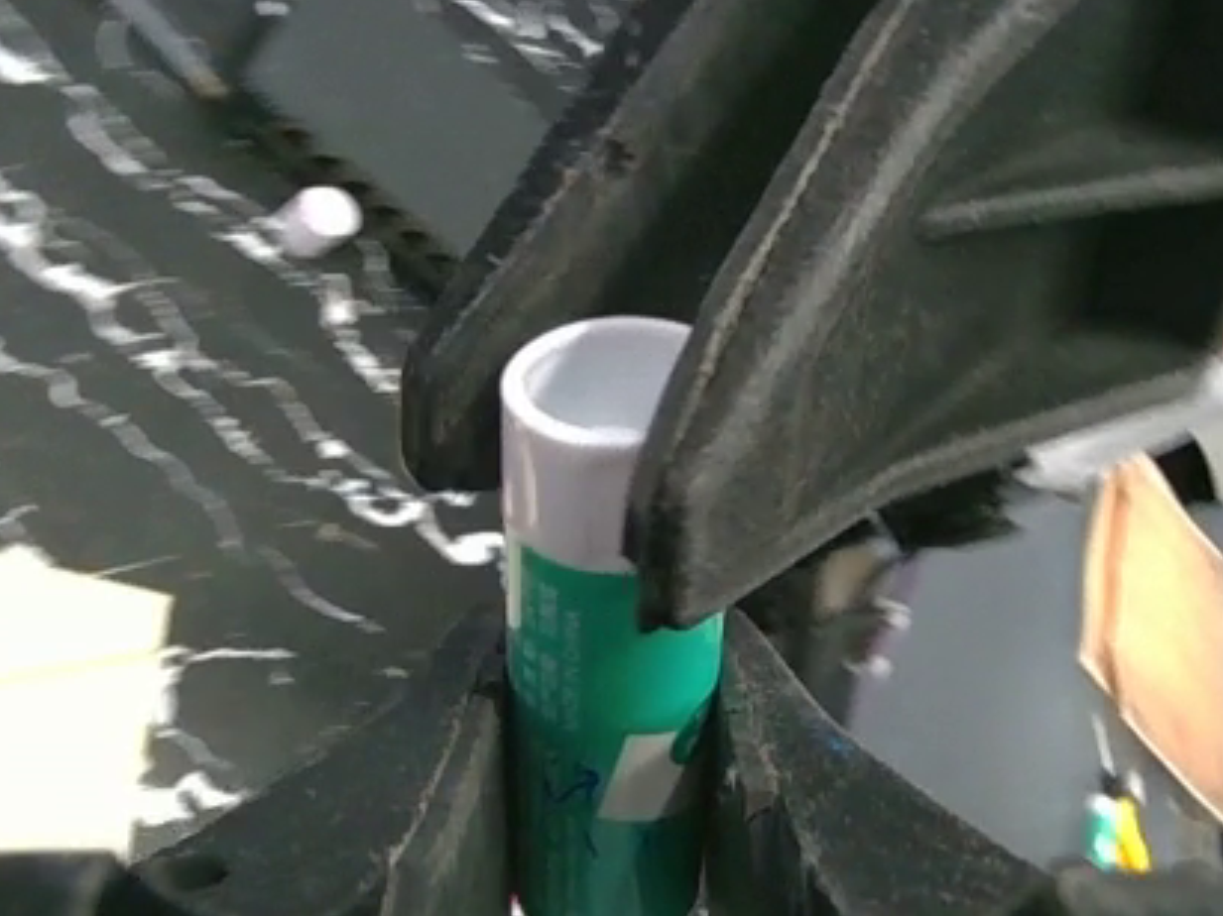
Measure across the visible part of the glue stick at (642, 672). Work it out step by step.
Actual size ≈ 1.8 cm
Opposite edges: (508, 676), (719, 670)
Size in pixels = √((719 - 508)² + (676 - 670)²) = 211 px
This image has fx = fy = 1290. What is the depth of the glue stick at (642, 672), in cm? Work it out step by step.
Depth = focal length × actual size / size in pixels = 1290 × 1.8 / 211 = 11.0 cm
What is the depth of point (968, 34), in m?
0.094
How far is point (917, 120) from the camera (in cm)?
9.4
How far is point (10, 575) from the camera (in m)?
0.366
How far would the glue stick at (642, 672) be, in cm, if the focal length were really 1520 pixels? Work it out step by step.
Depth = focal length × actual size / size in pixels = 1520 × 1.8 / 211 = 13.0 cm
